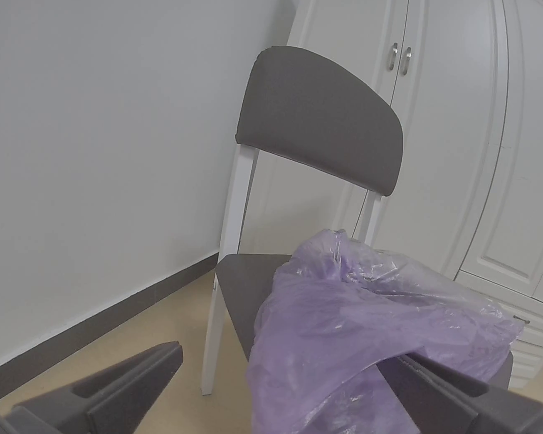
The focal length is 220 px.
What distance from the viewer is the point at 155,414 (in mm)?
346

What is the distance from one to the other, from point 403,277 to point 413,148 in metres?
0.529

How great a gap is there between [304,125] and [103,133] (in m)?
0.478

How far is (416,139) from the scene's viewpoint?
583 millimetres

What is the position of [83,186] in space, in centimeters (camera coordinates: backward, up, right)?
(-42.1, 8.5, -45.1)

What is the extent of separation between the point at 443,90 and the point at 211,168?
0.903 metres

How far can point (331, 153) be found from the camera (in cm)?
35.9

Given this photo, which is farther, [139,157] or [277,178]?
[277,178]

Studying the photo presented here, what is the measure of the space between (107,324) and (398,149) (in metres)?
0.954

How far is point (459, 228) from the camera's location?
1.839 ft

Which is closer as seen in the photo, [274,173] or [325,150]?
[325,150]

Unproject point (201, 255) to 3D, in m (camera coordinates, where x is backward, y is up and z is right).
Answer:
(-0.979, -0.176, -0.332)

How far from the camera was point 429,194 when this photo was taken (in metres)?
0.589

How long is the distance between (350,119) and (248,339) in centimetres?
38.3

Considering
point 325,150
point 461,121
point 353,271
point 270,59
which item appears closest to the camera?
point 353,271

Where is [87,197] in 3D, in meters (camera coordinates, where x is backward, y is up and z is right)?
(-0.438, 0.060, -0.452)

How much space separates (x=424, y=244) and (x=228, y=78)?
95.6 centimetres

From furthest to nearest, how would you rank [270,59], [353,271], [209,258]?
[209,258]
[270,59]
[353,271]

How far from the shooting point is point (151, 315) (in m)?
0.679

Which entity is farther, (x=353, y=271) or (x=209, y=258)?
(x=209, y=258)

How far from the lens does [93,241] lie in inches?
18.67

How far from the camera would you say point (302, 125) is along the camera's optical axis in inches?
12.81

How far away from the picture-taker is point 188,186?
0.794 m
